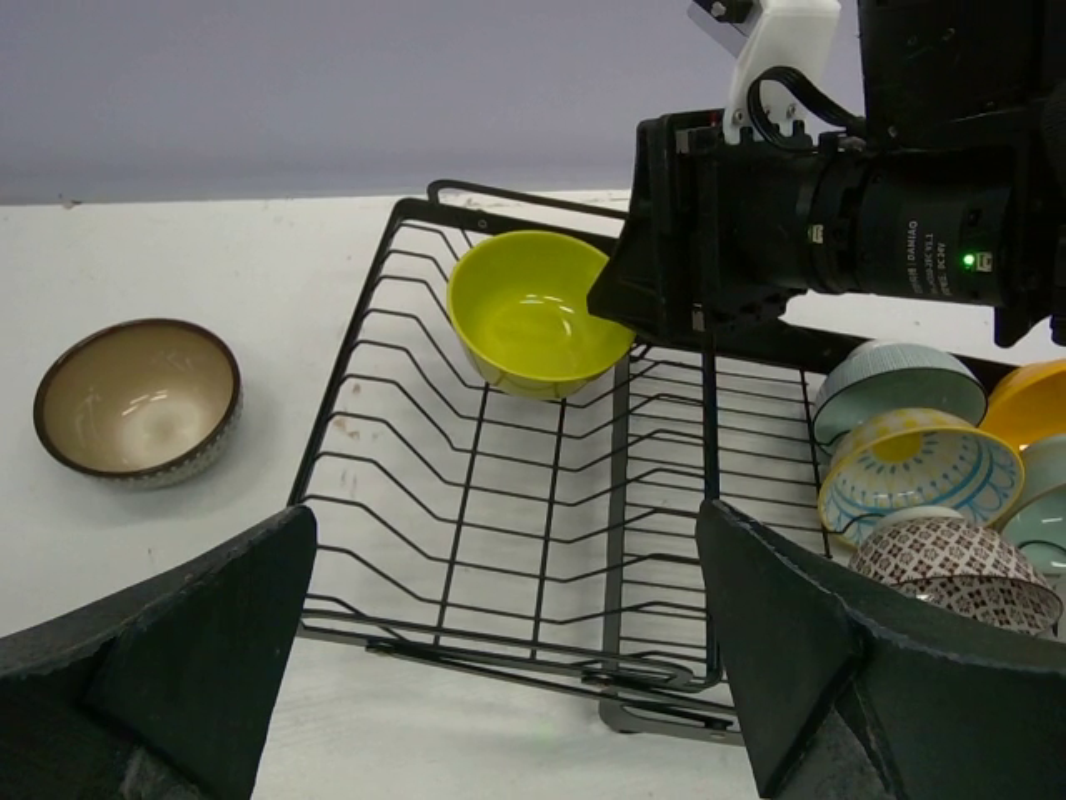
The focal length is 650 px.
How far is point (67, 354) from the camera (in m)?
0.39
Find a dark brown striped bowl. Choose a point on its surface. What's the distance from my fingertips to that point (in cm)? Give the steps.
Where the fingertips would meet: pixel (507, 513), depth ≈ 14.8 cm
Dark brown striped bowl: pixel (137, 400), depth ≈ 42.4 cm
Forward = object depth − fingertip depth = 42.4 − 14.8 = 27.6 cm
Right of the fingertips ≈ -26.0 cm
Down from the fingertips ≈ -2.7 cm
Distance = √(forward² + right² + down²) = √(27.6² + (-26.0)² + (-2.7)²) = 38.0 cm
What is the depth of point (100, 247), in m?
0.51
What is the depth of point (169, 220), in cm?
53.3
